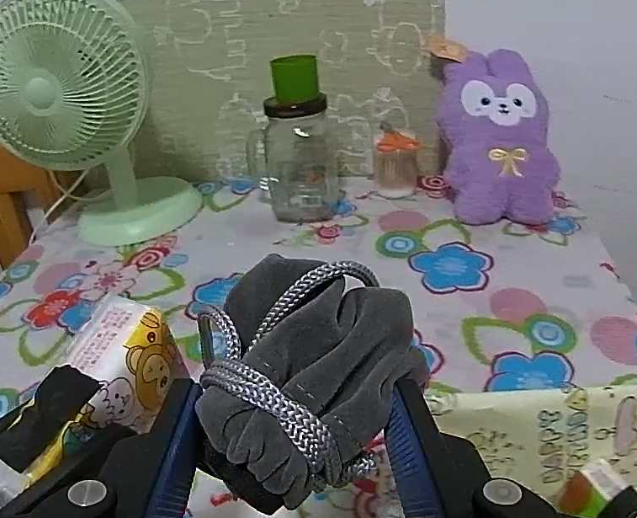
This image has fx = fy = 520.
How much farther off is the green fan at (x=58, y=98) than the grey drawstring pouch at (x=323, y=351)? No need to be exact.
roughly 35 cm

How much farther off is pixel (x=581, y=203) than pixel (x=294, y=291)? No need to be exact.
roughly 58 cm

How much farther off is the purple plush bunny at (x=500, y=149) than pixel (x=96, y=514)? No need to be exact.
roughly 48 cm

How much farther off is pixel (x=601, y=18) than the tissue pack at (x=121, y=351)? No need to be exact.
roughly 43 cm

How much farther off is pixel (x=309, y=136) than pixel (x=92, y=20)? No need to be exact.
roughly 13 cm

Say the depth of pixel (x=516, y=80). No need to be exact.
roughly 58 cm

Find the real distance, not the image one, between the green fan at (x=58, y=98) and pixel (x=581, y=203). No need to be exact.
roughly 71 cm

